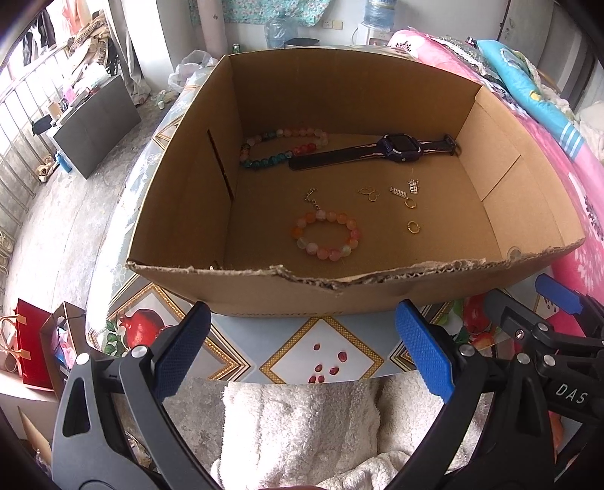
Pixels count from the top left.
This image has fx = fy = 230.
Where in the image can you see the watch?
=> (399, 149)
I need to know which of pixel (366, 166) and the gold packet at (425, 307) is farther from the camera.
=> gold packet not found
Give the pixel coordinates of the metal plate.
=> metal plate not visible
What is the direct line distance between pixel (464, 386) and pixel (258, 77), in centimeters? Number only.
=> 27.5
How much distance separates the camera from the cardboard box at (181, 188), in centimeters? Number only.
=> 11.2
